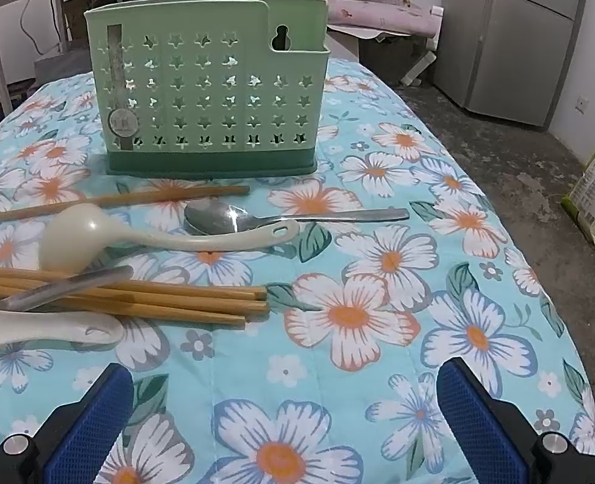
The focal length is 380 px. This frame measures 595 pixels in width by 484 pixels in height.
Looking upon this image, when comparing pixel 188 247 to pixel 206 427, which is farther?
pixel 188 247

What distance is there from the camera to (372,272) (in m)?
0.227

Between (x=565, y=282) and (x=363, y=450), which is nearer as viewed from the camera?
(x=363, y=450)

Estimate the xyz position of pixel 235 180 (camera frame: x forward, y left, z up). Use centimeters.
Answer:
(29.2, 4.9, 4.9)

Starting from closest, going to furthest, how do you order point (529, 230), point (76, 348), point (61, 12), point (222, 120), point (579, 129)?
point (76, 348) < point (222, 120) < point (529, 230) < point (61, 12) < point (579, 129)

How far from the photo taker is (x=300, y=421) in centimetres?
15.4

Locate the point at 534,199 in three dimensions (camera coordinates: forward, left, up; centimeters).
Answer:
(127.8, -94.3, 18.0)

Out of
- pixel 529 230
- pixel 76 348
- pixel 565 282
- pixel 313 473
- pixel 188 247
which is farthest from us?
pixel 529 230

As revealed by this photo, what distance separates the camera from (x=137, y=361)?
0.556 ft

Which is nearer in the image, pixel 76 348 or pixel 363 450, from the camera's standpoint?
pixel 363 450

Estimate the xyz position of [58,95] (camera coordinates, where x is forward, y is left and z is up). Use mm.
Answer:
(432, 339, 216)

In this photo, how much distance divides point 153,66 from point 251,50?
70 mm

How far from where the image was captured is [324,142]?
0.351m

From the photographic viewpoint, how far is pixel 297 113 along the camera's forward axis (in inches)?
10.91

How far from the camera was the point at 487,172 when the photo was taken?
1.389 metres

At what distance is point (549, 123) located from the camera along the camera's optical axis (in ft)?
6.145

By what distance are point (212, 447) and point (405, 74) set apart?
226.9 cm

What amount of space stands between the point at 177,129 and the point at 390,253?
180 mm

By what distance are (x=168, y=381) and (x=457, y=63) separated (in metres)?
2.204

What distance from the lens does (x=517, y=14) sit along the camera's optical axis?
1.421m

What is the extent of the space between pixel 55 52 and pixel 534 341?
1611 millimetres

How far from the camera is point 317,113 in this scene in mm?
285

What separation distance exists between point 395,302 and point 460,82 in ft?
6.737
